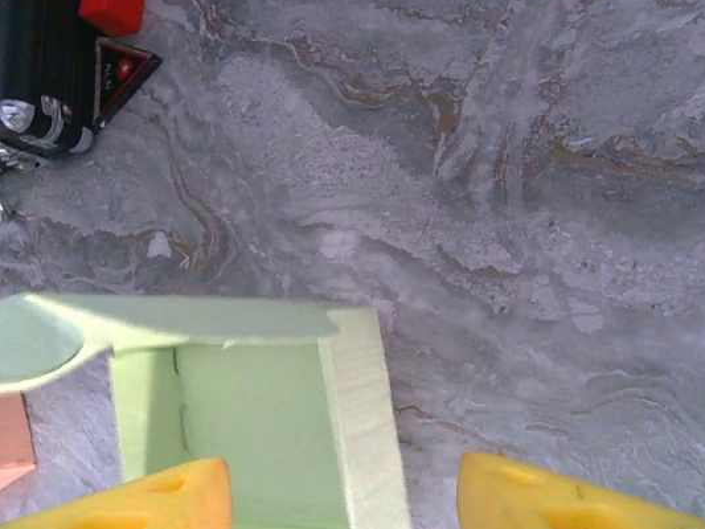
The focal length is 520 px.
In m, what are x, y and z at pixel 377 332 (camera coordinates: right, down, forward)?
(0.011, 0.031, 0.237)

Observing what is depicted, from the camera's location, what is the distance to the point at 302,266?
28.5 centimetres

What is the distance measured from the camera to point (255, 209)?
305mm

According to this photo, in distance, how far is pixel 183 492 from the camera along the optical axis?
74mm

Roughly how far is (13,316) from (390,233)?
0.179m

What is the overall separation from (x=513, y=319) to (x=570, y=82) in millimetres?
109

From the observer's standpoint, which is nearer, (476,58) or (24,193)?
(476,58)

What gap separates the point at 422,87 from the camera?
268mm

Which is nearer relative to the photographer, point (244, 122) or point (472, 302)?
point (472, 302)

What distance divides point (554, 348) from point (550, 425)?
32 millimetres

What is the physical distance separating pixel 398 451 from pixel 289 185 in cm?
15.7

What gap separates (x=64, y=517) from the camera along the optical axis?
0.067 m

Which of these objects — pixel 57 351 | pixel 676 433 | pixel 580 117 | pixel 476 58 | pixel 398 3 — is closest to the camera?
pixel 57 351

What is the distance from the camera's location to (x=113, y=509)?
0.069 meters

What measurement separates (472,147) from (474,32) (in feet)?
0.194

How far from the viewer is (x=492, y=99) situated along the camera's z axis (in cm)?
25.0

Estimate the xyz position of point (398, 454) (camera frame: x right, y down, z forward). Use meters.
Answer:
(0.020, 0.083, 0.223)

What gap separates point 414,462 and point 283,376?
79 mm

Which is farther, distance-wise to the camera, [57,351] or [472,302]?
[472,302]

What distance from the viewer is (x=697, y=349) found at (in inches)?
7.80

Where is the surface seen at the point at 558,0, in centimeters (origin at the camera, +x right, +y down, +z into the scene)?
(9.5, -12.1, 24.3)

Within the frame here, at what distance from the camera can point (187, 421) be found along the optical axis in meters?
0.299

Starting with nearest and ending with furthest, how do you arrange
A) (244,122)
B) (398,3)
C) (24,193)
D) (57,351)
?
1. (57,351)
2. (398,3)
3. (244,122)
4. (24,193)
